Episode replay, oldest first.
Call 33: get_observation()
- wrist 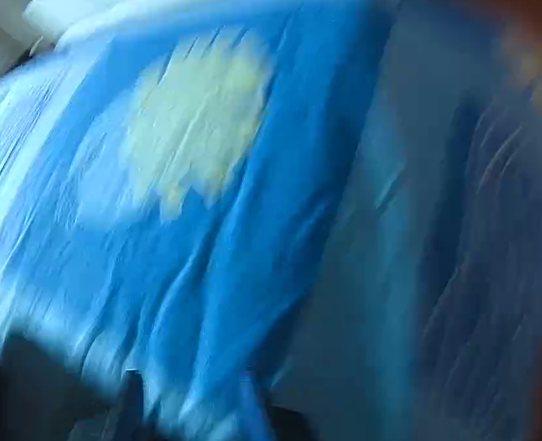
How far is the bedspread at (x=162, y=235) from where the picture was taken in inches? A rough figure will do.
About 7 inches.
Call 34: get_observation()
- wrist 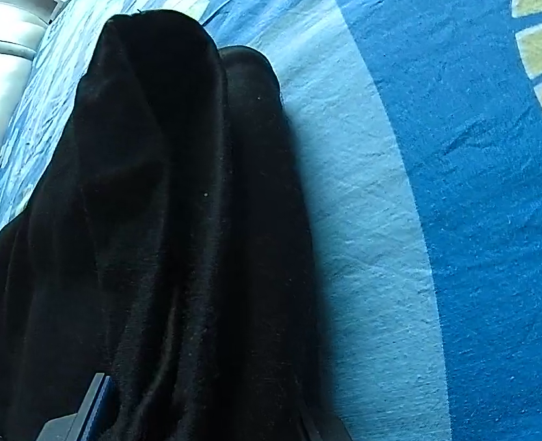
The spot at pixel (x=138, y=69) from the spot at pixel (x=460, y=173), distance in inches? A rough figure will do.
About 5 inches.
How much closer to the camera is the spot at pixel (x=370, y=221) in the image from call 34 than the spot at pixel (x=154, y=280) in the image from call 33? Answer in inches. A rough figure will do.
2 inches.
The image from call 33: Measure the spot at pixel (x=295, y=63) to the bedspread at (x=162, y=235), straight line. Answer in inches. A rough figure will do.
About 5 inches.
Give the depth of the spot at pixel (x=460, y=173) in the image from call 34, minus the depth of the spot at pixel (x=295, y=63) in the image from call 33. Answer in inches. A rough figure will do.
-4 inches.
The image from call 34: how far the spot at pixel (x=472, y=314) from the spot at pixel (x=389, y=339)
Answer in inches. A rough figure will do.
About 1 inch.
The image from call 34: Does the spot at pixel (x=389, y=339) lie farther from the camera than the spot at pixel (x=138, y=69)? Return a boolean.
False
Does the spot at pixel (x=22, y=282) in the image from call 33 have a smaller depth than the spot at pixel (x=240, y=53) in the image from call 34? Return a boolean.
False
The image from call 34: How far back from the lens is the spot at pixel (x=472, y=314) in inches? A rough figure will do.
About 3 inches.
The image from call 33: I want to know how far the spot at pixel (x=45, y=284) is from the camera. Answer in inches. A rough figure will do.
About 8 inches.
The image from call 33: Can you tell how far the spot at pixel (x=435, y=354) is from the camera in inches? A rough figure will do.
About 4 inches.
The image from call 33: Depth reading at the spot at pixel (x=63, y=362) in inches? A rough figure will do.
About 7 inches.
